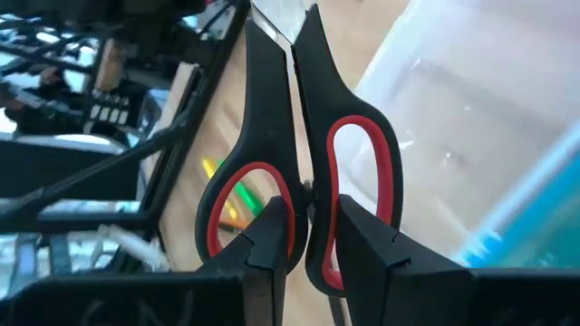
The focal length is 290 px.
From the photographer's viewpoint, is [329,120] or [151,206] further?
[151,206]

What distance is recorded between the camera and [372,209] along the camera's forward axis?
249 millimetres

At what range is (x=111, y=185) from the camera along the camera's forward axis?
0.53 meters

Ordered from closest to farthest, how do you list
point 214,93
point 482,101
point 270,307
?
point 270,307 < point 482,101 < point 214,93

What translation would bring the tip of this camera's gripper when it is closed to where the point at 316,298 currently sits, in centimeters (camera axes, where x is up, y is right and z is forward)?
(-11.3, 1.6, 17.5)

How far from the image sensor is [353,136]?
260 mm

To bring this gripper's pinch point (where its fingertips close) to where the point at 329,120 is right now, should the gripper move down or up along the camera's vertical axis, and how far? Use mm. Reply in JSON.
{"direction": "up", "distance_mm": 32}

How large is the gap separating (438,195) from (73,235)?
0.61 meters

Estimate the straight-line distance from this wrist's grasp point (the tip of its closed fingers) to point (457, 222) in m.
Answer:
0.14

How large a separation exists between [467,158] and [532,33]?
0.279 feet

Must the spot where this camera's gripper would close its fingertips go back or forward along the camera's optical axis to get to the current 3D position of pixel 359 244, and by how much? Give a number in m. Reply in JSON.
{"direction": "back", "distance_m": 0.033}

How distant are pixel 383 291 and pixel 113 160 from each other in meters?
0.55

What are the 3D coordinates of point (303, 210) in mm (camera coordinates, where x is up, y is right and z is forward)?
(-15, 4, 94)

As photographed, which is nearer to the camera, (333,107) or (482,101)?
(333,107)

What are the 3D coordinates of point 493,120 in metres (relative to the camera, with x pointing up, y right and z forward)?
(0.027, 0.134, 0.191)

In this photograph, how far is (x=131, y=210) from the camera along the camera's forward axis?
576 mm

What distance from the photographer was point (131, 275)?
0.115ft

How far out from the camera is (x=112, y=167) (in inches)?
20.12

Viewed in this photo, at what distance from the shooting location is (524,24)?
184 mm

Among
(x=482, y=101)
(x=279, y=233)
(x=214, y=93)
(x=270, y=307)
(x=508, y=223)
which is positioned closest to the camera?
(x=270, y=307)

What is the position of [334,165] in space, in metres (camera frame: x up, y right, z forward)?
(-0.001, 0.015, 0.096)

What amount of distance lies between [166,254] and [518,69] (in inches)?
22.75

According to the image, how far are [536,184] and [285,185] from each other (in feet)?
0.44

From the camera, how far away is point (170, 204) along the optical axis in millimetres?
561

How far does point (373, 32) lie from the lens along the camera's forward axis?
26.8 cm

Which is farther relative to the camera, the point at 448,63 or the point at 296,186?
the point at 448,63
